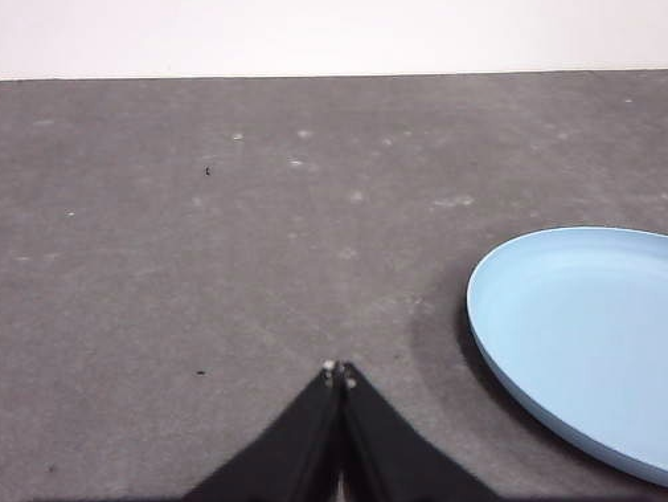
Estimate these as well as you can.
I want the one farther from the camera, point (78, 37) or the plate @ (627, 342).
point (78, 37)
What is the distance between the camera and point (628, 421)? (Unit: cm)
approximately 27.6 cm
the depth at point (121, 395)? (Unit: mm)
approximately 283 mm
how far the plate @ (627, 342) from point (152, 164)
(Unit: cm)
approximately 38.2 cm
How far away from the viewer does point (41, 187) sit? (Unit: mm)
approximately 467 mm
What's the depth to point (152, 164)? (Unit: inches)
approximately 20.0 in
